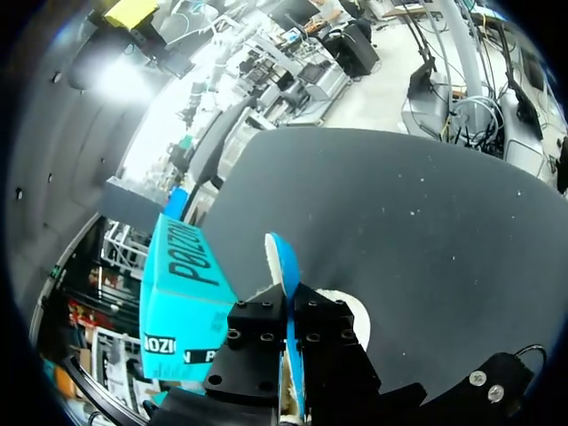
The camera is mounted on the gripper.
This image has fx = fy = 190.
Need depth of the shoe seen at (361, 321) from the camera.
1. 97 millimetres
2. 155 millimetres
3. 61 millimetres
2.
How far apart, point to point, are the shoe seen at (361, 321) and point (396, 212)?
1. 120 millimetres
2. 66 millimetres
1.
Does point (396, 212) or point (275, 186) sit farther from the camera?
1. point (275, 186)
2. point (396, 212)
1.
How far off is point (207, 144) from point (402, 232)?
1. 11448 millimetres
2. 6051 millimetres
3. 1691 millimetres
4. 3199 millimetres
3.
So how far away from us is point (207, 144) in this picture?
1. 2811 millimetres
2. 1461 millimetres
2.
From the camera, how far is point (260, 246)?
1. 181 millimetres
2. 325 millimetres
2.
